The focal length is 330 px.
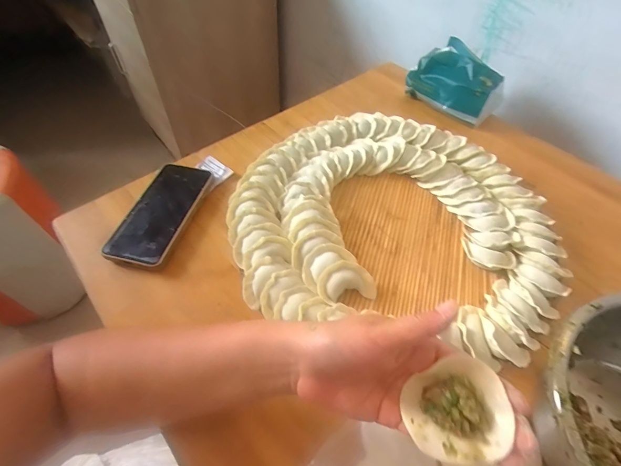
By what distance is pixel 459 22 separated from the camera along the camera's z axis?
25.93 inches

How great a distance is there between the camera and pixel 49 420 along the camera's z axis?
247 mm

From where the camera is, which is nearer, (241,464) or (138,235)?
(241,464)

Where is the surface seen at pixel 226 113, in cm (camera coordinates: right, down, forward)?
(-29.5, -42.1, 117.1)

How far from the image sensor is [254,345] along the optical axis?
0.239 metres

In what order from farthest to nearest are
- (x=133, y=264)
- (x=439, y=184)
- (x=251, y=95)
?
1. (x=251, y=95)
2. (x=439, y=184)
3. (x=133, y=264)

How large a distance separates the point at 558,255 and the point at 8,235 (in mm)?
993

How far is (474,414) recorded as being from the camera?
0.205 m

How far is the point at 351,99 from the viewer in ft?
2.018

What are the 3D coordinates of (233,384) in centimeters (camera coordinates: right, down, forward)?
(-5.7, 11.1, 24.4)

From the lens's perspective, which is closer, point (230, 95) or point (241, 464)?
point (241, 464)

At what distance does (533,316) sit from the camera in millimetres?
348

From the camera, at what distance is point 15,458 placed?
0.231 metres

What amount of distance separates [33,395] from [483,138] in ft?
2.129

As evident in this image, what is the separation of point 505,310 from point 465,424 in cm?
16.9

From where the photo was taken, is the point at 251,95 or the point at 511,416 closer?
the point at 511,416

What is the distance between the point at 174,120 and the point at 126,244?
0.793 meters

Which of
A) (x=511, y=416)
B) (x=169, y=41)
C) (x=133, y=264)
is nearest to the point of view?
(x=511, y=416)

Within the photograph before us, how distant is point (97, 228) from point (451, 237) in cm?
46.1

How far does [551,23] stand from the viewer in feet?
1.852

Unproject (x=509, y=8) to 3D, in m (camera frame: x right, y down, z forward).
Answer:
(0.356, -0.401, 0.594)

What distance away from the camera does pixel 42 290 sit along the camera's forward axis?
0.818 metres

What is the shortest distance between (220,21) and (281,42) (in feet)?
0.794
